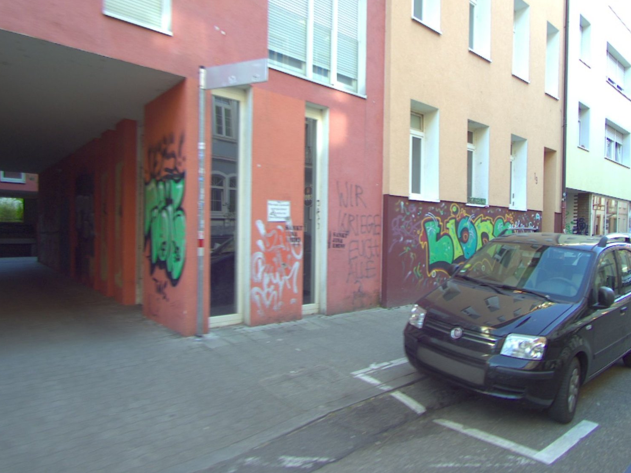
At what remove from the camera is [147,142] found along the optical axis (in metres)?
6.29

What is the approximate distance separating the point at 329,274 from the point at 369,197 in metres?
1.55

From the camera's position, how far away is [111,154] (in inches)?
315

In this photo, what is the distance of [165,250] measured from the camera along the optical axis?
5.76m

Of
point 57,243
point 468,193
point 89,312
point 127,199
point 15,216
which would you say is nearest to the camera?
point 89,312

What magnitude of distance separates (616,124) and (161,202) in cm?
1824

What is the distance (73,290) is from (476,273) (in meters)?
7.74

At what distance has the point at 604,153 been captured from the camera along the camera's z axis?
1497 cm

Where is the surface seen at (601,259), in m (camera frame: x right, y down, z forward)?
(2.80, 0.22, 4.07)

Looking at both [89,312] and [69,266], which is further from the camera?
[69,266]

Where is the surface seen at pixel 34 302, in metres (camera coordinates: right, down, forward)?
(-4.77, 1.08, 7.23)

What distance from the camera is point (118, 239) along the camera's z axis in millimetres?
7483

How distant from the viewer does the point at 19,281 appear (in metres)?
9.75

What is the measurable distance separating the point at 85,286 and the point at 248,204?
207 inches

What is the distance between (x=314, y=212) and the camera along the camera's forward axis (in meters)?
6.89

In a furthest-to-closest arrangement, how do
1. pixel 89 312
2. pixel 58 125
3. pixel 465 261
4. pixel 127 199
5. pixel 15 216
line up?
pixel 15 216
pixel 58 125
pixel 127 199
pixel 89 312
pixel 465 261

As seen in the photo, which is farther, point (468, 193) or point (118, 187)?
point (468, 193)

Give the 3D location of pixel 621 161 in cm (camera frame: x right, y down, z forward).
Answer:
(1198, -281, 1630)

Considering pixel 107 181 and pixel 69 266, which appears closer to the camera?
pixel 107 181

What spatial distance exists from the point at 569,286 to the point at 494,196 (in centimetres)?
639

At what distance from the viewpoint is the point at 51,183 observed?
41.6ft

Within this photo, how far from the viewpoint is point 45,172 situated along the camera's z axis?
13.4 metres

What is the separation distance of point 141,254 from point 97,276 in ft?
9.18
